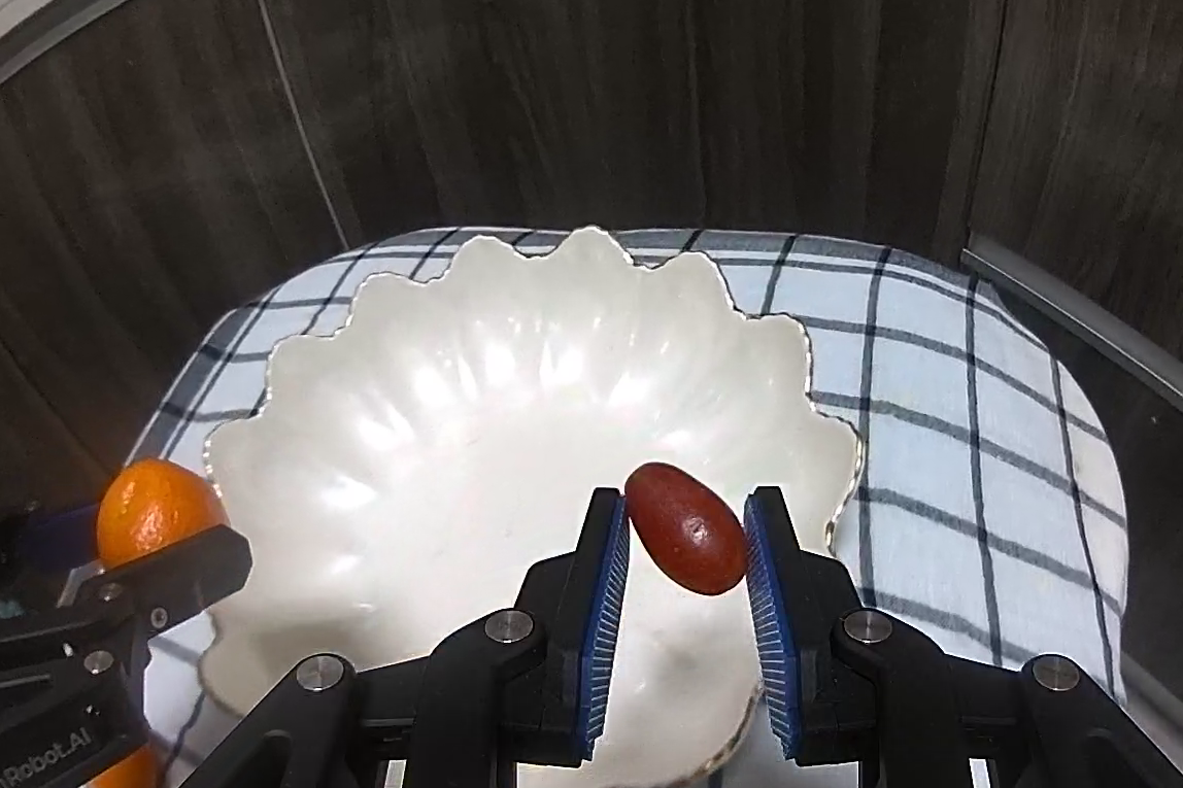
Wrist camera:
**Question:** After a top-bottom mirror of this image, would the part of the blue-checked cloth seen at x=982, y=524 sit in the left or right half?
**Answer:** right

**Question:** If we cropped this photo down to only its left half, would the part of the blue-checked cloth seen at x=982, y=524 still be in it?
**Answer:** no

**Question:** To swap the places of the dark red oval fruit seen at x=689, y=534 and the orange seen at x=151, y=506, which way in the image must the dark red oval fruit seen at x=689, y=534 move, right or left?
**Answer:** left

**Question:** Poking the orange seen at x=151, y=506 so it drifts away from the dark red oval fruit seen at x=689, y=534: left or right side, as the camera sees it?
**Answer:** right

